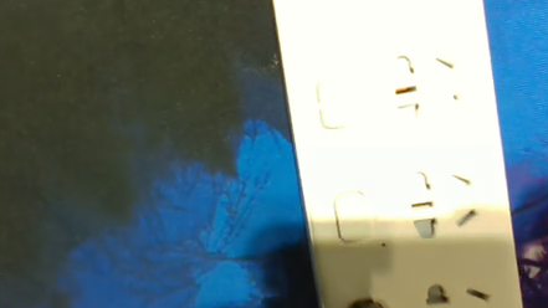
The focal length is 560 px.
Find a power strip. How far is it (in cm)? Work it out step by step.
Pixel: (383, 26)
Edges: (297, 156), (497, 127)
Size in the image = sqrt((497 - 297)^2 + (156 - 127)^2) = 202 px
True size ≈ 7.1 cm
Depth = focal length * true size / size in the image = 560 * 7.1 / 202 = 19.7 cm
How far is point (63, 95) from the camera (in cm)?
23.6
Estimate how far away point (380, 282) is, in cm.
20.8
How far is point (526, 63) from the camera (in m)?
0.224
